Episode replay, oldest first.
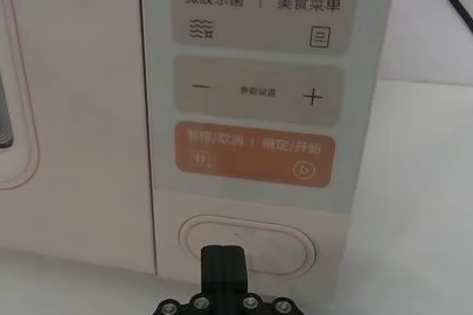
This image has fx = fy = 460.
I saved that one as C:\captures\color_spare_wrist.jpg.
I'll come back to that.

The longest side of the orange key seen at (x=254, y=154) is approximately 0.059 m.
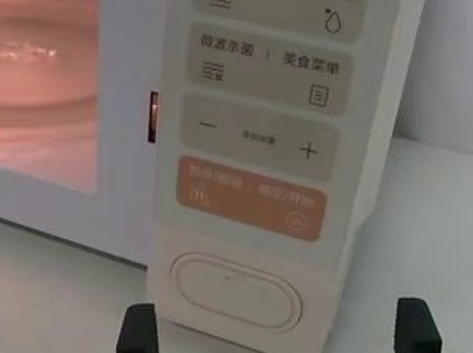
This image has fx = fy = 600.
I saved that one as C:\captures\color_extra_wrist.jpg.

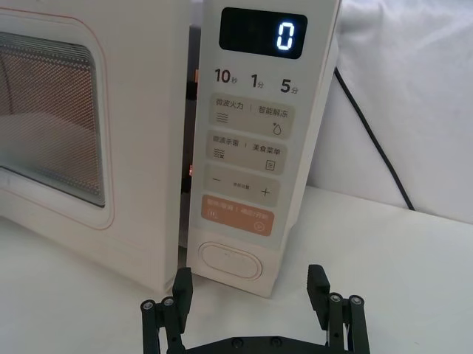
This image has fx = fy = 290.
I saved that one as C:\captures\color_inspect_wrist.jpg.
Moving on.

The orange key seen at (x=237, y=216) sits 0.228 m from the camera.
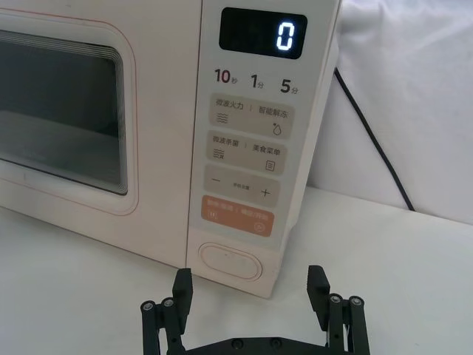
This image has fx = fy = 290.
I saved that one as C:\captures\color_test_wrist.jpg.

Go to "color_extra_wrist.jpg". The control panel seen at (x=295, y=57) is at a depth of 0.201 m.
